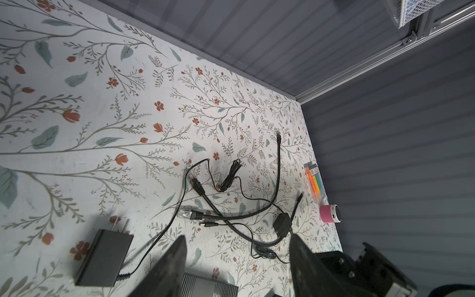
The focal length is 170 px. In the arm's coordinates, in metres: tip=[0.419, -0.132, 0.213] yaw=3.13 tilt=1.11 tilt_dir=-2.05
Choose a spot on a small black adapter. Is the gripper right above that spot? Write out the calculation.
Small black adapter: at (99, 269)
Going straight down, the gripper lands at: (136, 241)
Gap right in the picture ≈ -0.036 m
Gap up in the picture ≈ -0.024 m
Picture right, in the arm's axes = (cos(yaw), sin(yaw)) = (cos(3.13), sin(3.13)) = (-1.000, 0.012)
Picture up, in the arm's axes = (-sin(yaw), cos(yaw)) = (-0.012, -1.000)
Move = gap right · picture right + gap up · picture up = -0.036 · (-1.000, 0.012) + (-0.024) · (-0.012, -1.000) = (0.036, 0.024) m
Target = tip + move = (0.419, -0.132) + (0.036, 0.024) = (0.455, -0.108) m
Length of the move = √(0.036² + 0.024²) = 0.043 m
Lined up (within 0.02 m)? 0.043 ≥ 0.02, so no
